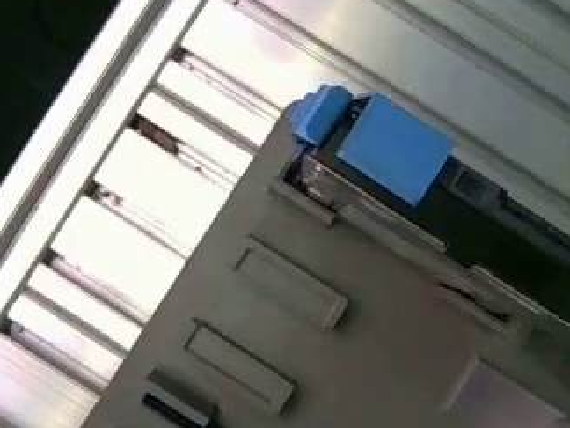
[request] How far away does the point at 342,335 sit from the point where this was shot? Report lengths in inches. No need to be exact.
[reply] About 13 inches.
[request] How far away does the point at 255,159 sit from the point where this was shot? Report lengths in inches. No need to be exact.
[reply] About 13 inches.
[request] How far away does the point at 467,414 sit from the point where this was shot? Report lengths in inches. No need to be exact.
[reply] About 12 inches.
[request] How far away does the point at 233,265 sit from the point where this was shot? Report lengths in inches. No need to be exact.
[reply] About 13 inches.
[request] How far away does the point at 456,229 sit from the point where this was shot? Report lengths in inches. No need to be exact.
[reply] About 8 inches.
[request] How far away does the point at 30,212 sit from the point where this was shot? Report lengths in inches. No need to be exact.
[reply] About 14 inches.
